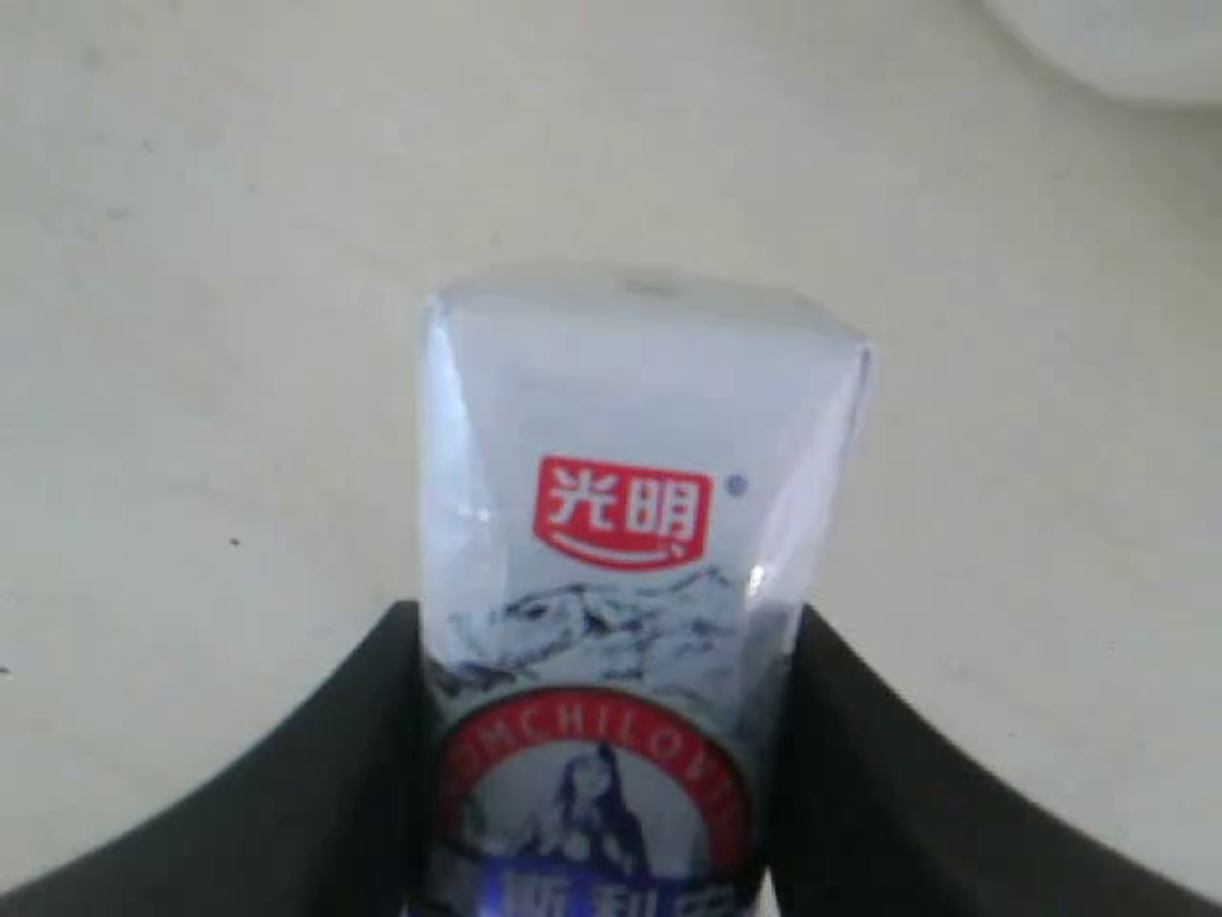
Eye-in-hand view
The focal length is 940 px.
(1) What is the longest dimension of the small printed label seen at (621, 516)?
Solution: ~0.016m
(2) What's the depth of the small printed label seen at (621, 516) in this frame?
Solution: ~0.088m
